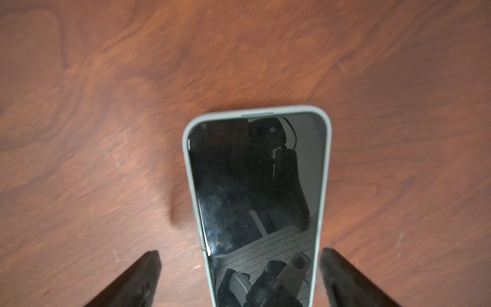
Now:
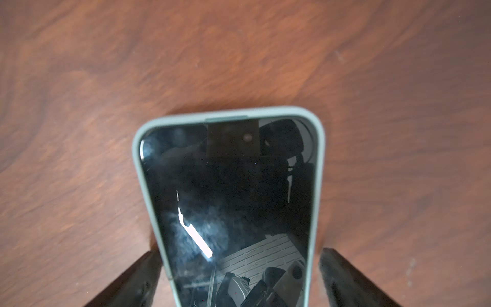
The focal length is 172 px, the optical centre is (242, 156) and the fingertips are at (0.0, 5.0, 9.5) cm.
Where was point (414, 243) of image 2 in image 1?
[402, 219]
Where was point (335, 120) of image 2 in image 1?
[338, 116]
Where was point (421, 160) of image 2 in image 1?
[406, 148]
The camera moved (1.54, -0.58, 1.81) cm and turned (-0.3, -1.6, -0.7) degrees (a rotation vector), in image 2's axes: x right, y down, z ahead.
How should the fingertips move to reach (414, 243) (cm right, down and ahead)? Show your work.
In image 1: (402, 219)
Lens distortion: small
With the camera's turn undone = (402, 219) rotated by (0.3, 1.6, 0.7) degrees = (410, 222)
Shift in y = 222 - 243 = -21 px
Pixels from centre = 222 - 156 = 66 px
Depth = (focal length · move down - pixels from centre · move ahead) / shift = (172 · (-0.58) - 66 · 1.81) / (-21) = (-99.76 - 119.46) / (-21) = -219.22 / (-21) = 10.4 cm
Right of the camera ≈ 10.5 cm
Down from the camera ≈ 4.9 cm
From the fingertips = (right, down, depth) - fingertips = (10.5, 4.9, 10.4) - (0.0, 5.0, 9.5) = (10.5, -0.1, 0.9) cm
Would the fingertips close on that exact spot? no
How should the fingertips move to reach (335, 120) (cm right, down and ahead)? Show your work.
In image 1: (338, 116)
Lens distortion: small
With the camera's turn undone = (338, 116) rotated by (0.3, 1.6, 0.7) degrees = (345, 116)
Shift in x = 345 - 335 = 10 px
Pixels from centre = 345 - 242 = 103 px
Depth = (focal length · move right - pixels from centre · move ahead) / shift = (172 · 1.54 - 103 · 1.81) / 10 = (264.88 - 186.43) / 10 = 78.45 / 10 = 7.8 cm
Right of the camera ≈ 4.2 cm
Down from the camera ≈ -1.5 cm
From the fingertips = (right, down, depth) - fingertips = (4.2, -1.5, 7.8) - (0.0, 5.0, 9.5) = (4.2, -6.5, -1.7) cm
Would the fingertips close on that exact spot? no
